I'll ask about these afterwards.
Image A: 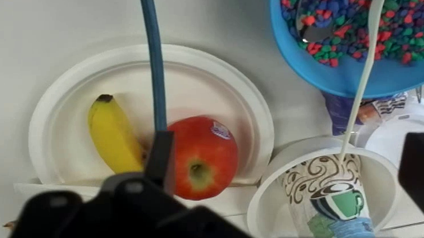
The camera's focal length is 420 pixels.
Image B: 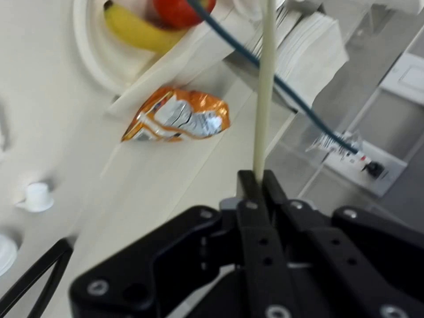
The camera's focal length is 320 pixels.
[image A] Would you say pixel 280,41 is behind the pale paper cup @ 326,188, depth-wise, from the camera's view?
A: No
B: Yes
A
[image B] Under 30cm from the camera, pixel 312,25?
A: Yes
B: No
B
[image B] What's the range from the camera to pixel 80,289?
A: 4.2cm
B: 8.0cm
B
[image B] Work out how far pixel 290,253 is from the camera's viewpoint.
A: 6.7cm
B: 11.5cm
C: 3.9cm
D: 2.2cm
B
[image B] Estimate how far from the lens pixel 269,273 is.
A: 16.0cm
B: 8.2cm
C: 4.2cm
B
